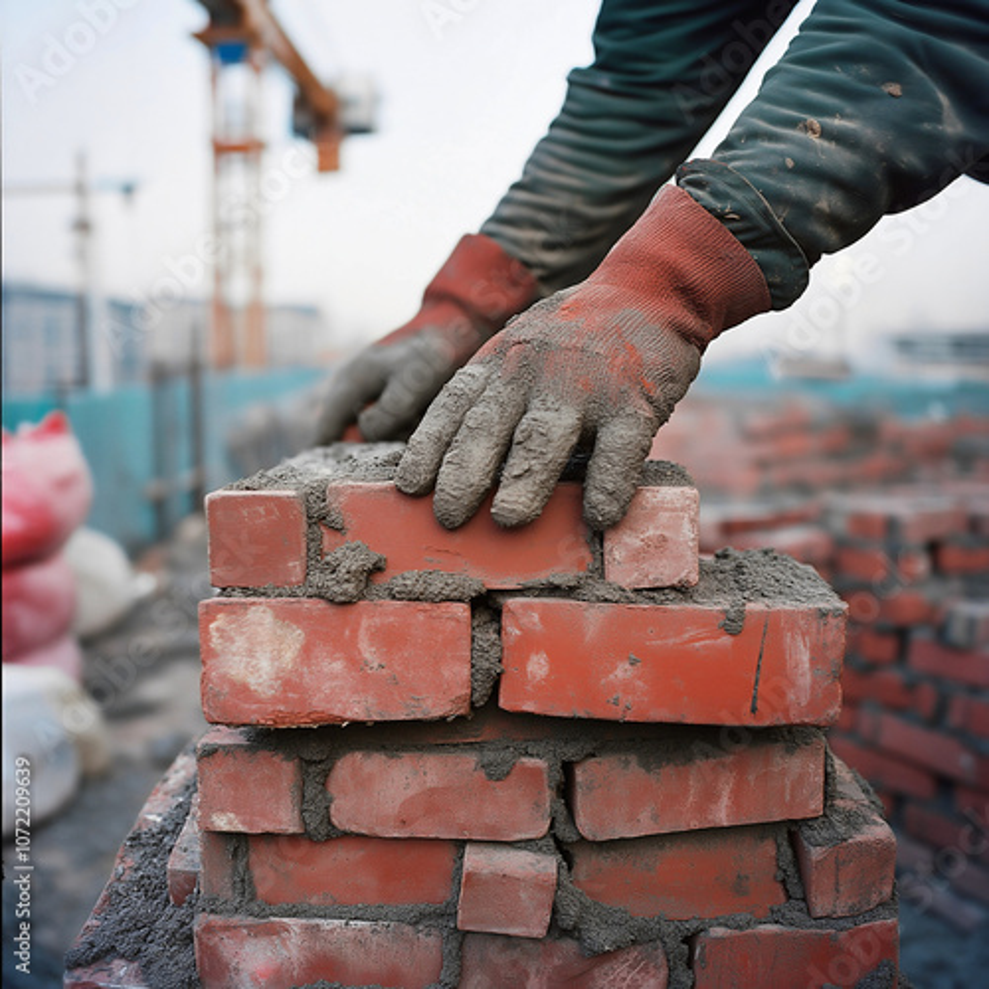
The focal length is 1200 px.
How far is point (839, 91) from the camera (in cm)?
77.0
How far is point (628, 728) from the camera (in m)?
0.761
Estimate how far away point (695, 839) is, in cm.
77.4
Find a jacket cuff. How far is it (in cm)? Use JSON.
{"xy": [750, 226], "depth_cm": 76.8}
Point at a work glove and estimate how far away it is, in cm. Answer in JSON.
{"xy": [586, 372], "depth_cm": 73.7}
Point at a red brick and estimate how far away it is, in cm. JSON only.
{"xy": [669, 661], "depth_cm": 73.0}
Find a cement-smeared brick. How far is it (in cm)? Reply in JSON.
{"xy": [333, 661], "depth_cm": 73.5}
